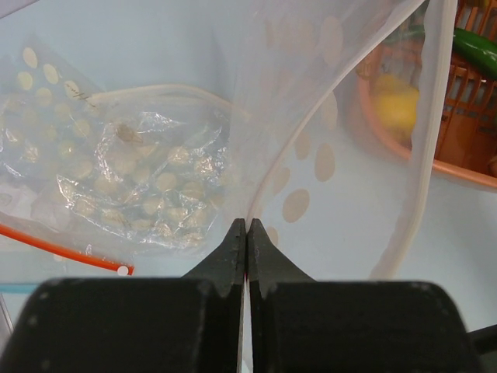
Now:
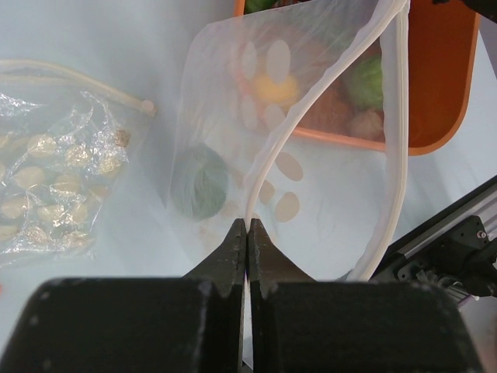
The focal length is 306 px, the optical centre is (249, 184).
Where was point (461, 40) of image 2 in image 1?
out of view
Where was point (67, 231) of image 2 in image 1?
[187, 232]
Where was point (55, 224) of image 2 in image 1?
[179, 224]
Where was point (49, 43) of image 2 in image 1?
[195, 70]
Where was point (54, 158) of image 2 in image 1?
[186, 167]
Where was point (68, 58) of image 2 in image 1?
[208, 82]
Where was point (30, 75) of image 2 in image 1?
[178, 97]
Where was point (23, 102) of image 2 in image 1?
[170, 120]
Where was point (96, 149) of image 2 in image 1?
[220, 163]
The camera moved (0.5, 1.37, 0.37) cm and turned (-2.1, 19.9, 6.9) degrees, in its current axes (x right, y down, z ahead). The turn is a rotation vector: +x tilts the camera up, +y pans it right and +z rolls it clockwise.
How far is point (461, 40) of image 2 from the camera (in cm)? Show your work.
Same point in image 1: out of view, so can't triangulate
Depth by eye ≈ 34.9 cm
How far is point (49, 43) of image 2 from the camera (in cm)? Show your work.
Same point in image 1: (195, 70)
Lens distortion: small
Corrected for the turn = (195, 70) rotated by (2.1, -19.9, -6.9) degrees = (54, 55)
Disparity in y = 55 − 43 = 12 px
Pixels from centre = 55 − 184 = -129 px
Depth = (focal length × move down − pixels from centre × move ahead) ÷ disparity = (306 × 1.37 − (-129) × 0.37) ÷ 12 = (419.22 − (-47.73)) ÷ 12 = 466.95 ÷ 12 = 38.9 cm
